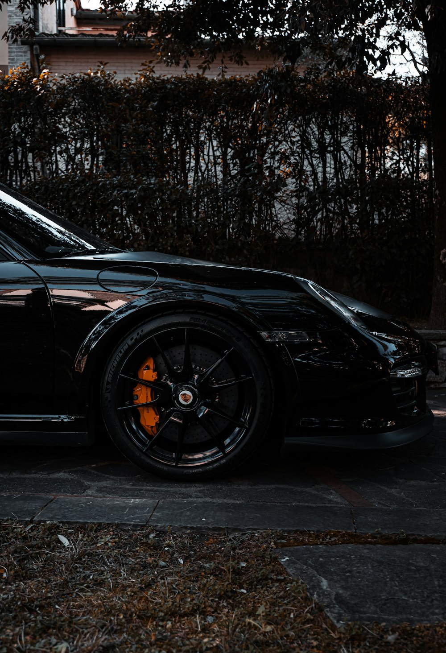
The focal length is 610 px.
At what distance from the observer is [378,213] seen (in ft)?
22.9

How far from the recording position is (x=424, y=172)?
7188 mm

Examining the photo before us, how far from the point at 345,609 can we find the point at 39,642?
0.83 m

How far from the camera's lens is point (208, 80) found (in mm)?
7023

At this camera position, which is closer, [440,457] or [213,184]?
[440,457]

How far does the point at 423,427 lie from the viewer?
113 inches

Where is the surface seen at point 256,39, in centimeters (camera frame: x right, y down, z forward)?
(37, -324, 688)

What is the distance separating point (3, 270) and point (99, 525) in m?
1.27

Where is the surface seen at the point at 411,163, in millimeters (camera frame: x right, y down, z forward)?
(2225, -1920, 7203)

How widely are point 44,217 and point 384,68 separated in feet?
12.5

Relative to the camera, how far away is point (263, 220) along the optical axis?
702 centimetres

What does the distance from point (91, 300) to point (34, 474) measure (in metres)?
0.89

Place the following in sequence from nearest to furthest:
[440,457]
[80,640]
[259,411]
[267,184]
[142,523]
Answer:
[80,640], [142,523], [259,411], [440,457], [267,184]

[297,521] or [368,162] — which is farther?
[368,162]

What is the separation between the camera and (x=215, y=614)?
169cm

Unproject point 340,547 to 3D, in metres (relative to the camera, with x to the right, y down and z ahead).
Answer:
(0.41, 0.77, 2.12)

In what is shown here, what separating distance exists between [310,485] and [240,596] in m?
1.06

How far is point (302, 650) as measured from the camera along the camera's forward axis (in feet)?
5.02

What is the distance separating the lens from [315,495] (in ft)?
8.75

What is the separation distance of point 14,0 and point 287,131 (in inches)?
359

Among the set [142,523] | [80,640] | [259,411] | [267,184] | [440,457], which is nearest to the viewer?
[80,640]

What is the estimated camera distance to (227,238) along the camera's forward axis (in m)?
6.98

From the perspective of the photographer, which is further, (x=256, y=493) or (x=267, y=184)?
(x=267, y=184)
